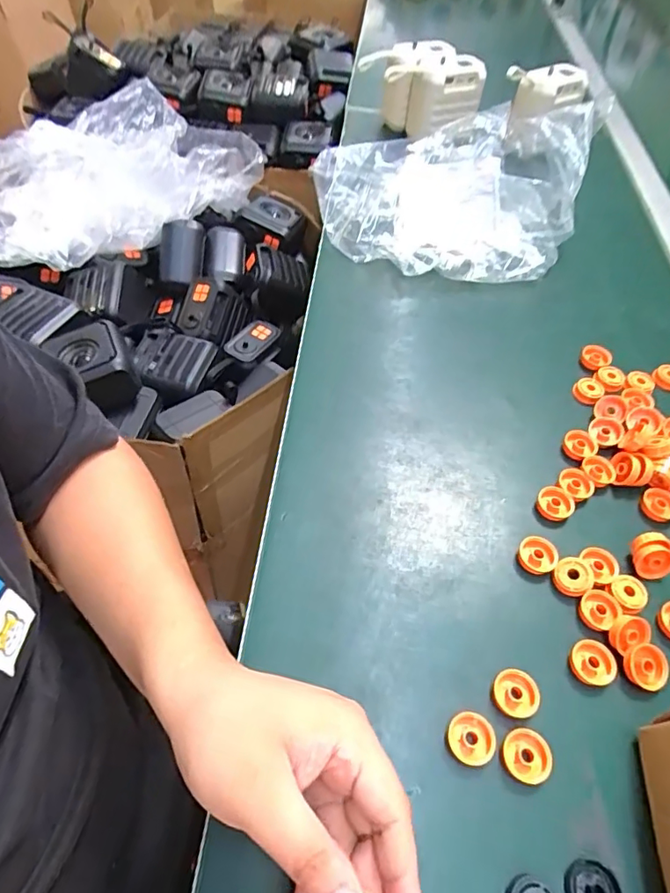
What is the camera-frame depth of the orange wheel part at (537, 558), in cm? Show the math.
Edge pixels: (516, 556), (558, 556)
True size parallel to the image plane ≈ 3.0 cm
Apparent size = 558 - 516 = 42 px
Focal length ≈ 520 px
Distance = focal length · true size / apparent size = 520 · 3.0 / 42 = 37.1 cm
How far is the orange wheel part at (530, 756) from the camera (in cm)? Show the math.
Edge pixels: (526, 728), (527, 786)
True size parallel to the image plane ≈ 3.2 cm
Apparent size = √((527 - 526)² + (786 - 728)²) = 58 px
Distance = focal length · true size / apparent size = 520 · 3.2 / 58 = 28.7 cm
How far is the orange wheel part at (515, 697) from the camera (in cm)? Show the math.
Edge pixels: (515, 668), (515, 720)
True size parallel to the image plane ≈ 3.0 cm
Apparent size = 720 - 668 = 52 px
Distance = focal length · true size / apparent size = 520 · 3.0 / 52 = 30.0 cm
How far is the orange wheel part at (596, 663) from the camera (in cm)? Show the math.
Edge pixels: (568, 663), (617, 663)
True size parallel to the image plane ≈ 3.0 cm
Apparent size = 617 - 568 = 49 px
Distance = focal length · true size / apparent size = 520 · 3.0 / 49 = 31.8 cm
